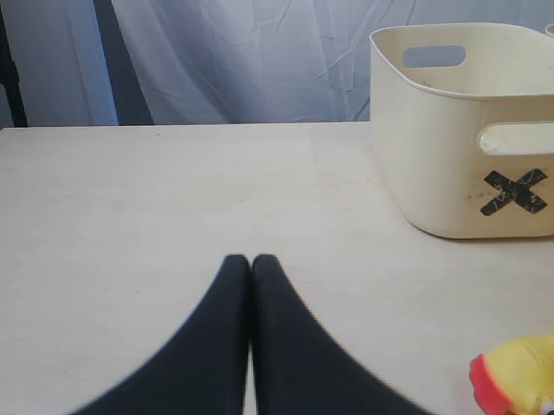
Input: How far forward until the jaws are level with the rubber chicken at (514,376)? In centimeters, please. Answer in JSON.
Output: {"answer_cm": 11.7}
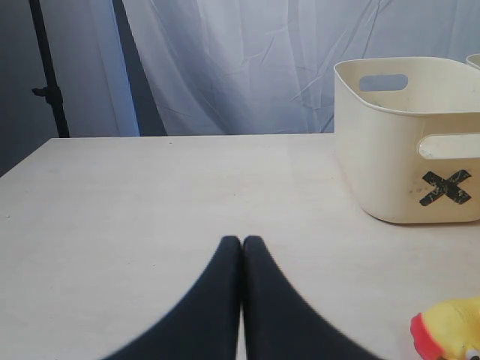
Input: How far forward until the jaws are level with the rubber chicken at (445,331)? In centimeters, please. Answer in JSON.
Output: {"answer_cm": 11.6}
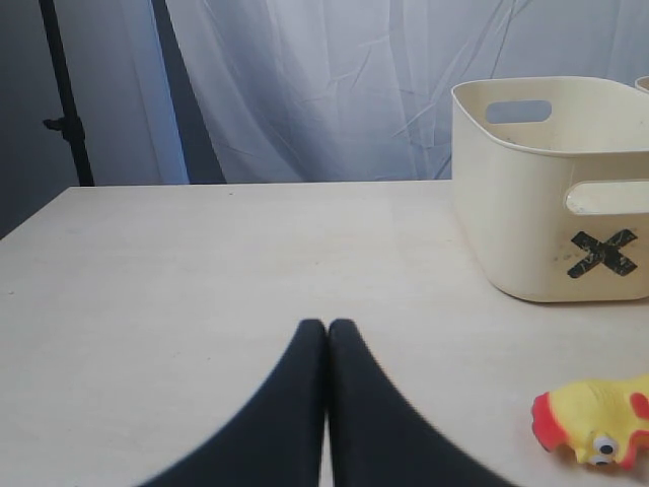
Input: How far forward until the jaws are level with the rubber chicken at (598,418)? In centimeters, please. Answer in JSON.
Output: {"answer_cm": 13.1}
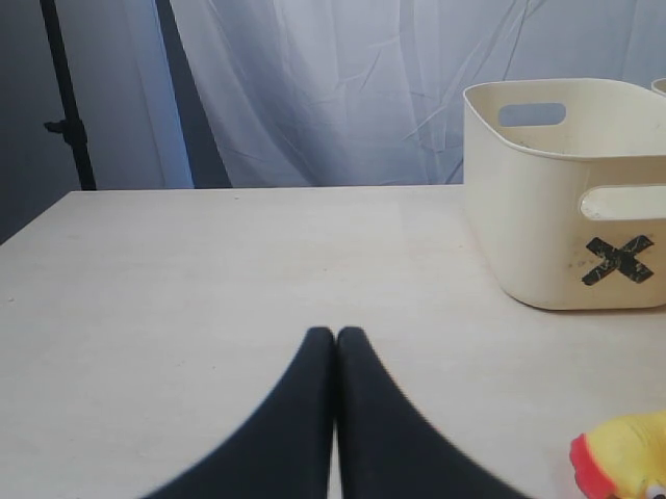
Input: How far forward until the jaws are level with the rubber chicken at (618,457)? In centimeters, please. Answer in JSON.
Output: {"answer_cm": 11.7}
